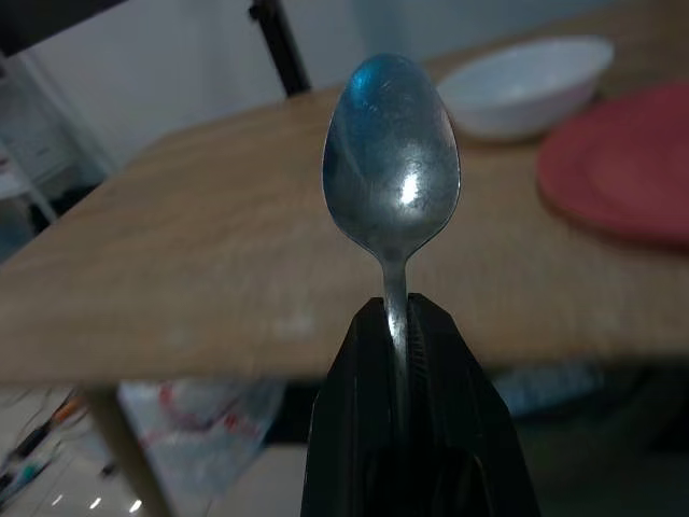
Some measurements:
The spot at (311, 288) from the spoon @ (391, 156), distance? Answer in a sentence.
The spot at (311, 288) and the spoon @ (391, 156) sit about 0.162m from each other.
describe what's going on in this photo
a black gripper is holding a metal utensil upright by its handle, in front of a wooden table. a white bowl and a red plate sit blurred on the right side of the table. below the table there's a pale tiled floor with a plastic bag and some cables.
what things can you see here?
a metal spoon, a black gripper, a white bowl, a red plate, a wooden table, a plastic bag and some cables on the floor.
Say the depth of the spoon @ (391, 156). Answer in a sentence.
The camera is separated from the spoon @ (391, 156) by 0.121m.
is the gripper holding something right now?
yes, it's gripping a metal spoon by the handle.
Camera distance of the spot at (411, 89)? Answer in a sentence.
The distance between the lens and the spot at (411, 89) is 0.126m.
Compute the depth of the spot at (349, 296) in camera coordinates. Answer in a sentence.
The estimated depth of the spot at (349, 296) from the camera is 0.251m.
